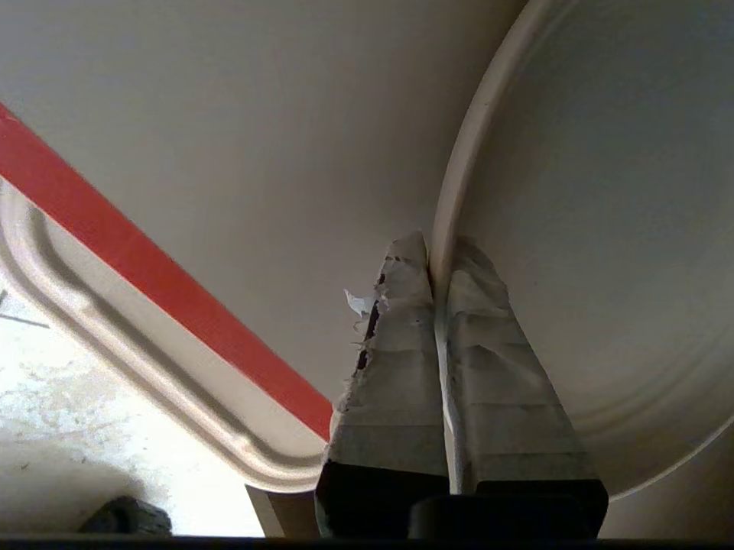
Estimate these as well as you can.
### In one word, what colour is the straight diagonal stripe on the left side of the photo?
Red

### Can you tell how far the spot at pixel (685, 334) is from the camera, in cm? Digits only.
21.3

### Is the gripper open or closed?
The gripper is closed on a thin, curved rim.

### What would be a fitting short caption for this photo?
Taped gripper pinching a round rim

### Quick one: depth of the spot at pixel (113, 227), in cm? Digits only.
19.5

